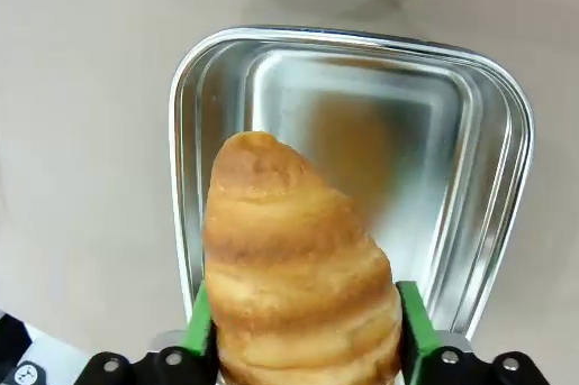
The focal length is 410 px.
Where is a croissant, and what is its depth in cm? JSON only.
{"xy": [297, 276], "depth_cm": 9.7}
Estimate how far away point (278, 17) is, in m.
0.173
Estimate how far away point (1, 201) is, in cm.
26.3
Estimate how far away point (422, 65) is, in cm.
16.4
